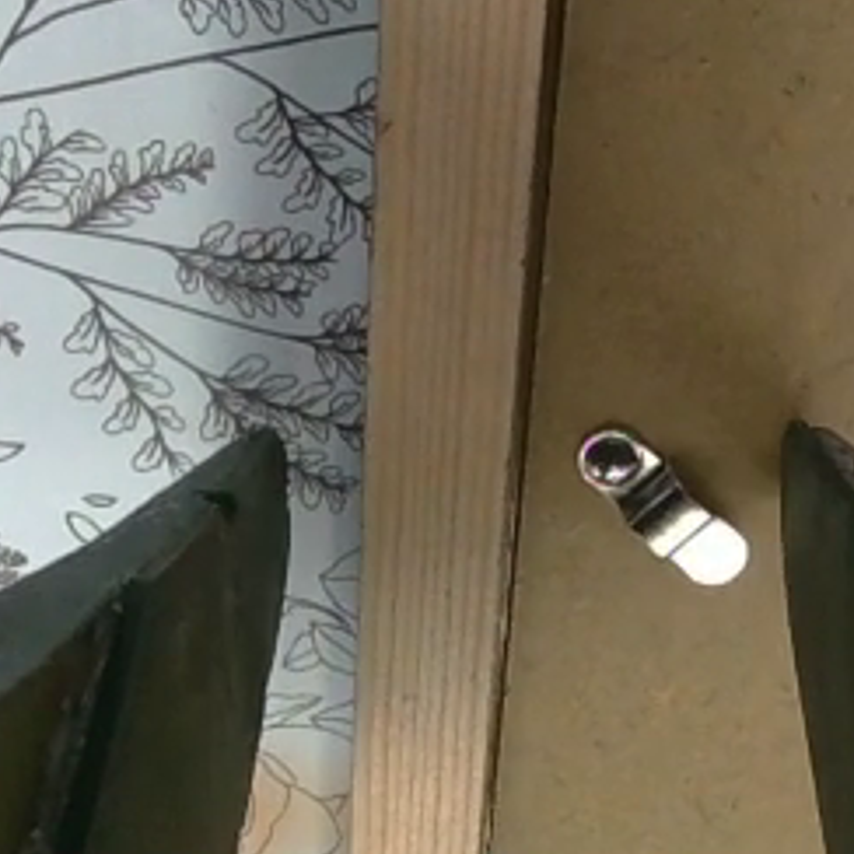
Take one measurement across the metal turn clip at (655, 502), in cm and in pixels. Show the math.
Actual span ≈ 2.4 cm
Edge pixels: (588, 437), (734, 577)
Span in the image = √((734 − 588)² + (577 − 437)²) = 202 px
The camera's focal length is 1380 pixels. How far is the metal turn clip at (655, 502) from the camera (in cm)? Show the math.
Distance from the camera = focal length × actual span ÷ span in the image = 1380 × 2.4 ÷ 202 = 16.4 cm
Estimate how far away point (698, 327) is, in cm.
15.0
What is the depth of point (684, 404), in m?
0.153
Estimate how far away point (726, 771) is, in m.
0.173
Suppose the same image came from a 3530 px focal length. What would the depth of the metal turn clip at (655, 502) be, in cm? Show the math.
Distance from the camera = focal length × actual span ÷ span in the image = 3530 × 2.4 ÷ 202 = 41.9 cm
